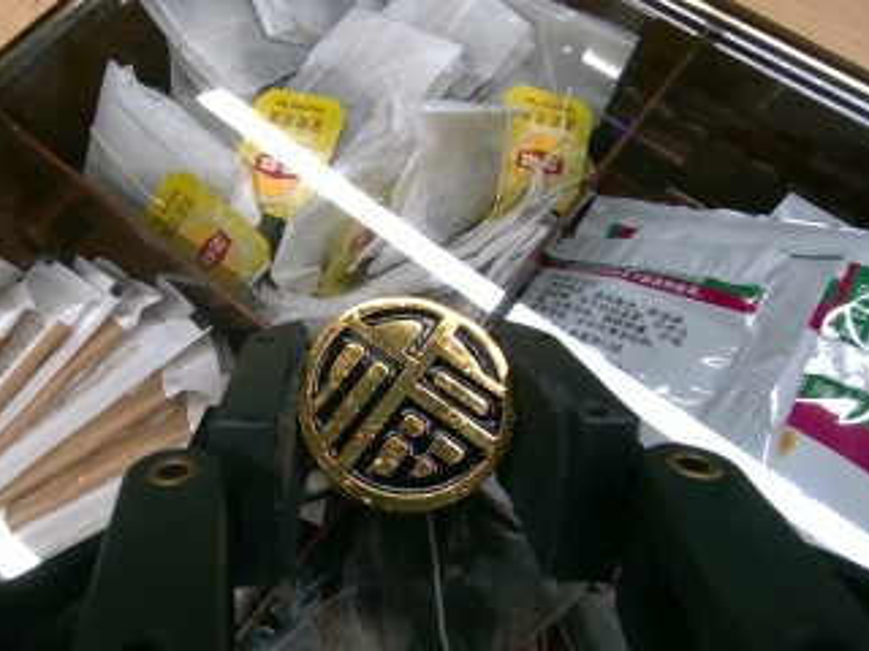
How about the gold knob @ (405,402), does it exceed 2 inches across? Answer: No.
